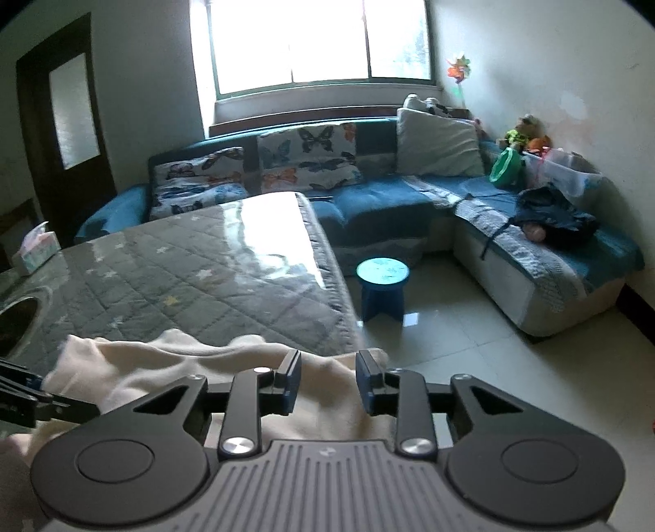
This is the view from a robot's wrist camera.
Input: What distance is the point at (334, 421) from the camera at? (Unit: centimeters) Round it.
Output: Around 16 centimeters.
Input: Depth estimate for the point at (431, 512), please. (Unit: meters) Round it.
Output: Roughly 0.04 meters.
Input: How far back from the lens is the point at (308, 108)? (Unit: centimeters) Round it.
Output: Close to 228 centimeters.
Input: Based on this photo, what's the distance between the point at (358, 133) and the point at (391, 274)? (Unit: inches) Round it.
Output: I get 44 inches.
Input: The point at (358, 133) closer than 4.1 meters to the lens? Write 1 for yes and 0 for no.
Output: 1
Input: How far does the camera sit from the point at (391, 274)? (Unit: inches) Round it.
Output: Approximately 47 inches.
